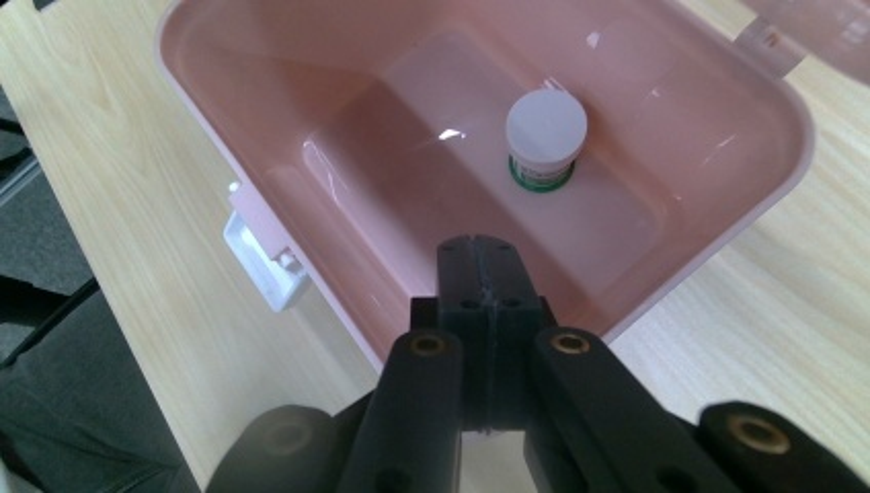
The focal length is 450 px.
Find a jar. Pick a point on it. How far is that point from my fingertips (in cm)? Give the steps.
Where the fingertips would meet: at (469, 272), depth ≈ 11.2 cm
Jar: at (546, 140), depth ≈ 22.3 cm
Ahead = object depth - fingertip depth = 22.3 - 11.2 = 11.1 cm
Right of the fingertips ≈ 4.7 cm
Down from the fingertips ≈ -5.9 cm
Total distance = √(ahead² + right² + down²) = √(11.1² + 4.7² + (-5.9)²) = 13.4 cm
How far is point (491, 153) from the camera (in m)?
0.281
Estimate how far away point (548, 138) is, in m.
0.223
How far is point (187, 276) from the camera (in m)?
0.306
